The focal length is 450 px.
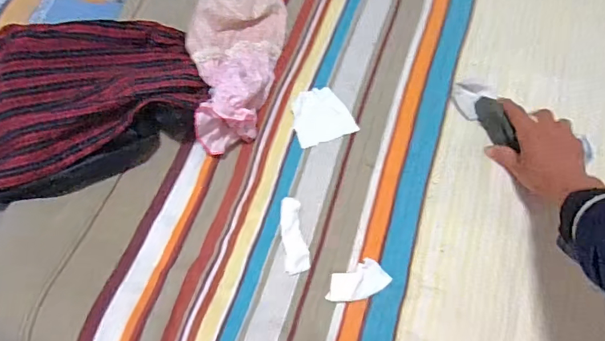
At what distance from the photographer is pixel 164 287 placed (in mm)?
480

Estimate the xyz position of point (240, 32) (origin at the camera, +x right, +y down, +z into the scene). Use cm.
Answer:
(-8.1, -18.2, 59.7)

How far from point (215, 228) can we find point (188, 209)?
4.0cm

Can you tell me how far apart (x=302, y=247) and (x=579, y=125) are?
384 mm

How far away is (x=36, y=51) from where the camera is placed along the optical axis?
480 millimetres

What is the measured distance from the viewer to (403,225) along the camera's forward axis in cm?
51.7

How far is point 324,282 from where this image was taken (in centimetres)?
48.7

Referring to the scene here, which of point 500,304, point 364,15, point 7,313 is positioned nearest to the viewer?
point 7,313

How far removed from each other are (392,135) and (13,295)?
1.464 feet

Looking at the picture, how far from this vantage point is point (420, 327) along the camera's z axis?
0.467 meters

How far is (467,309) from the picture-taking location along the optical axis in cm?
48.3

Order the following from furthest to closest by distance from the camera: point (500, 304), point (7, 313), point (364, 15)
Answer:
point (364, 15) → point (500, 304) → point (7, 313)

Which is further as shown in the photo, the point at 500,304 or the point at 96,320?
the point at 500,304

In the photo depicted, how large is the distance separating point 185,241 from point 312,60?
11.19 inches

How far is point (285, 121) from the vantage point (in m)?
0.561

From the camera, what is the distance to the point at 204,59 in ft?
1.797

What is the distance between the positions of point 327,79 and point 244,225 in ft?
0.714

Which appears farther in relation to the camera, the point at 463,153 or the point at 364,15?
the point at 364,15

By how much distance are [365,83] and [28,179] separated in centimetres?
40.7

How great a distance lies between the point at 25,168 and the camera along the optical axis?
0.466m

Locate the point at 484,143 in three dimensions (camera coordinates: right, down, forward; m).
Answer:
(0.230, -0.034, 0.562)

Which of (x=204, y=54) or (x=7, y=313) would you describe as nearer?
(x=7, y=313)

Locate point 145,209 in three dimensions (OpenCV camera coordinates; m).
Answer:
(-0.182, 0.046, 0.519)
